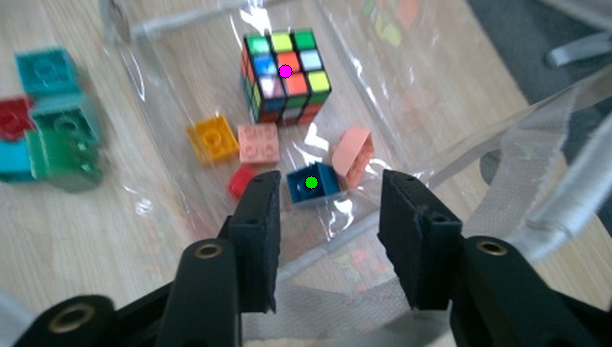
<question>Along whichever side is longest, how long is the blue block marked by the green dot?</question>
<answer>~4.0 cm</answer>
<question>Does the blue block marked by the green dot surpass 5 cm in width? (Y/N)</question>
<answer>N</answer>
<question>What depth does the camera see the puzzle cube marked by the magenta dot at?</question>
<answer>~23.1 cm</answer>
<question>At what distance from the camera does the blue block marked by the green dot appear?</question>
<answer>~25.4 cm</answer>
